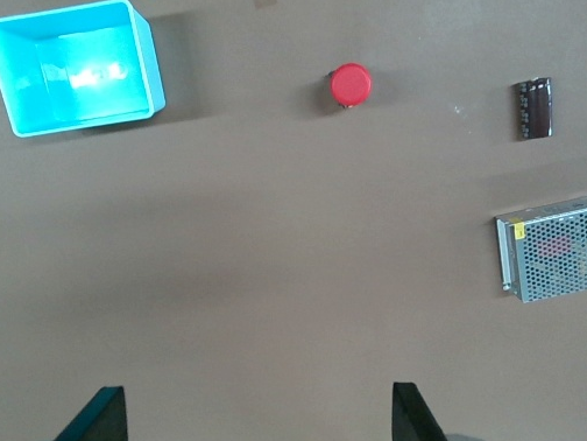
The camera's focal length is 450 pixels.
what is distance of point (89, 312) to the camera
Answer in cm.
Looks like 57.3 cm.
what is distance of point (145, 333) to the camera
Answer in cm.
Looks like 58.1 cm.
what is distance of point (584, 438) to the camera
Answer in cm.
Looks like 61.9 cm.
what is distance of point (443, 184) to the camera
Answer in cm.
Looks like 52.7 cm.
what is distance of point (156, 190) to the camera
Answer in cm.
Looks like 53.1 cm.
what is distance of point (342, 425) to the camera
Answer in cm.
Looks like 61.7 cm.
